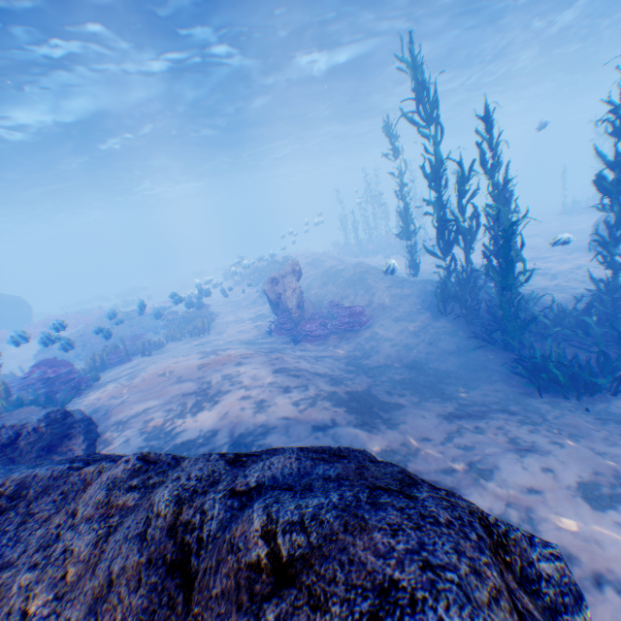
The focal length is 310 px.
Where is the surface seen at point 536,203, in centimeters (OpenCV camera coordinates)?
(3199, -1520, 4403)

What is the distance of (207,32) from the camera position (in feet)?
42.5

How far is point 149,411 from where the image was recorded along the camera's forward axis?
6.05 meters

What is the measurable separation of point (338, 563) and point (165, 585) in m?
0.68

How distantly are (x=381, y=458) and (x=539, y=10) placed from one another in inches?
1003

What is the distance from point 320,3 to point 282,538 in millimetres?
17754

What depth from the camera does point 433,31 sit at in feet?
55.5

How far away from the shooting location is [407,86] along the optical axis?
24438mm

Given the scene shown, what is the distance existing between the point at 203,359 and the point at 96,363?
7.12m

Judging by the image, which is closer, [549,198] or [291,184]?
[549,198]

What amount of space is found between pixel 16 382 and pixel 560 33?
3573 cm

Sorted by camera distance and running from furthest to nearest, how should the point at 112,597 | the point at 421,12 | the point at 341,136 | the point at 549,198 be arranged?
the point at 549,198, the point at 341,136, the point at 421,12, the point at 112,597

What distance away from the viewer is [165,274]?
6725cm

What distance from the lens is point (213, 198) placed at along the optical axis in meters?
63.5

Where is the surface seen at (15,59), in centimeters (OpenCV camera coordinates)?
(-1148, -974, 1206)

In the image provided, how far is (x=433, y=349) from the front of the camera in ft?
29.6

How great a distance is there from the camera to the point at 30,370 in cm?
892

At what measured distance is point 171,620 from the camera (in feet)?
3.21

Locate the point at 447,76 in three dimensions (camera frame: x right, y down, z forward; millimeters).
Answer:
(10647, -18171, 24078)

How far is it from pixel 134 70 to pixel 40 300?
8063 cm

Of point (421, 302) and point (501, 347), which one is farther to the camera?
point (421, 302)

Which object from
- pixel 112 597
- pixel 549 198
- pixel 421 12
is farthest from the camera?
pixel 549 198

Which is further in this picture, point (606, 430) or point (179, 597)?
point (606, 430)
